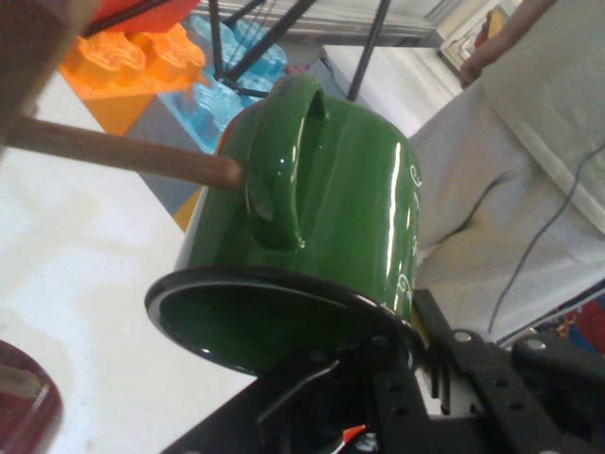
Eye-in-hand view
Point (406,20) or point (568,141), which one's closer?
point (568,141)
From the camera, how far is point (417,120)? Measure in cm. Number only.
155.0
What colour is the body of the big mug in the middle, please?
Dark green
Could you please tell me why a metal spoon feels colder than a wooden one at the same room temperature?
Metal conducts heat away from your hand faster than wood does.
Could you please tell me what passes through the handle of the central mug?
A round wooden peg passes through the handle of the mug.
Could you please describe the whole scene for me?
A shiny mug fills the middle of the view, with black gripper parts reaching in from the bottom right. Behind it are a pale surface, some orange and blue plastic-looking items, and a person in light-coloured clothing.
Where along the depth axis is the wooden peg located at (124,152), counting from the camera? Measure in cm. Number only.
15.8
